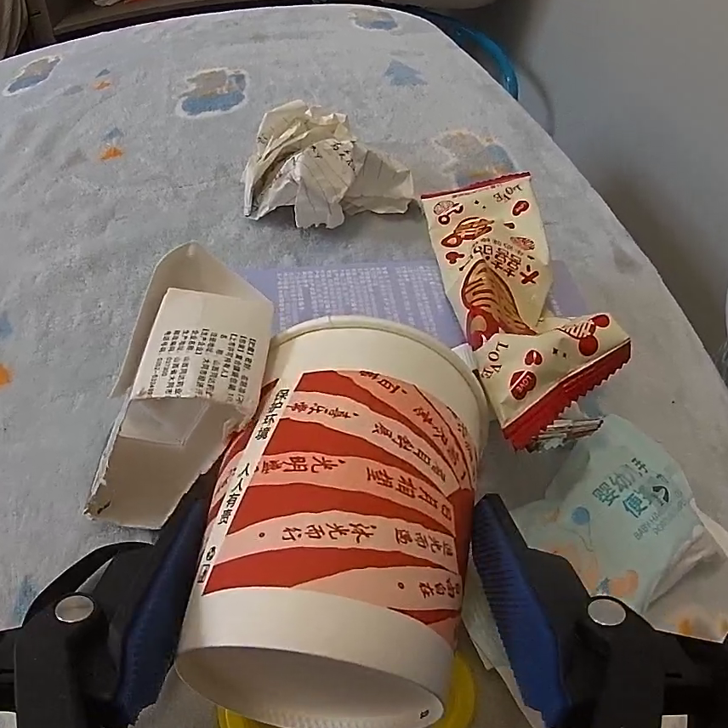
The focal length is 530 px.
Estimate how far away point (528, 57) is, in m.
0.79
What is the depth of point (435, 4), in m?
0.74
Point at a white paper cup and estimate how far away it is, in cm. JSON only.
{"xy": [329, 584], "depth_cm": 7.9}
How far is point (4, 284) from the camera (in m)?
0.22
